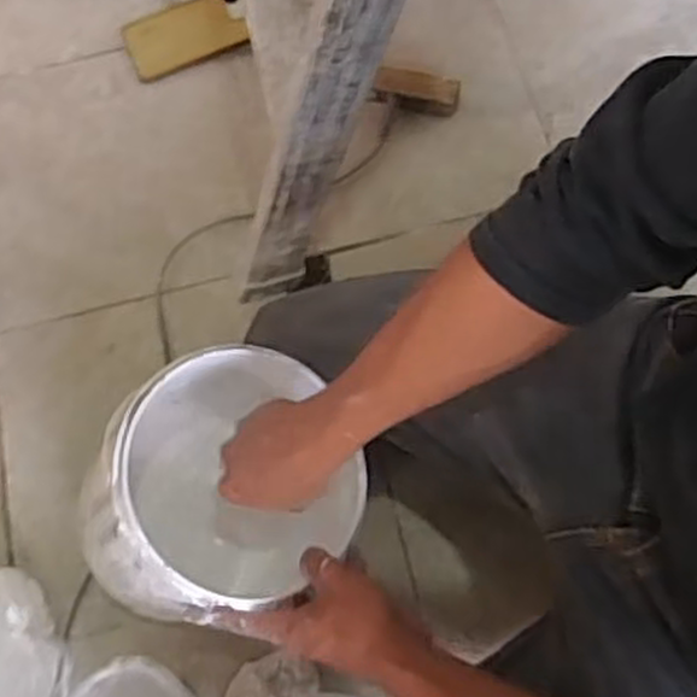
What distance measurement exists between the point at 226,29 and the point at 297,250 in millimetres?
291

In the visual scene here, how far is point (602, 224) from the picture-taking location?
0.43 m

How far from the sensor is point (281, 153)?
679 mm

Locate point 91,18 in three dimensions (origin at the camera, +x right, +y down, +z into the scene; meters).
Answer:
(-0.288, -0.369, 0.978)

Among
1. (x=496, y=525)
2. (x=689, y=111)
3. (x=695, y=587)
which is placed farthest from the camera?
(x=496, y=525)

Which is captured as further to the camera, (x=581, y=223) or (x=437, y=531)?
(x=437, y=531)

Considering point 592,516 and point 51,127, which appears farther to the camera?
point 51,127

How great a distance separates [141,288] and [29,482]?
20.9 cm

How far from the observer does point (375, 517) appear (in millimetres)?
829

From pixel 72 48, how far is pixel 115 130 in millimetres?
122

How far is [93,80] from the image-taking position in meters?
0.97

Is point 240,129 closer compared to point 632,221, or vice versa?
point 632,221

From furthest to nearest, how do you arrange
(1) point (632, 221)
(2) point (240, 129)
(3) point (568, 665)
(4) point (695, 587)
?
(2) point (240, 129), (3) point (568, 665), (4) point (695, 587), (1) point (632, 221)

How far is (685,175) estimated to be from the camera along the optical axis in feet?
1.26

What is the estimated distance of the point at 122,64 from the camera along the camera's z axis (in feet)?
3.17

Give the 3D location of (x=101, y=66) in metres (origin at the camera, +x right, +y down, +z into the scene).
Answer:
(-0.272, -0.310, 0.969)

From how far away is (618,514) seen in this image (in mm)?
556

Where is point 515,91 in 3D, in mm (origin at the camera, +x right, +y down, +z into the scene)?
(176, -273, 949)

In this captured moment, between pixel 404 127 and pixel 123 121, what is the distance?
299 mm

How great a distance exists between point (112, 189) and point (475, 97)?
39.1 cm

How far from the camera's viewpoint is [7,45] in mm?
968

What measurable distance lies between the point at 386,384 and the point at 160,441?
0.34 meters

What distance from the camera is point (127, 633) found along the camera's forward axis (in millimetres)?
799
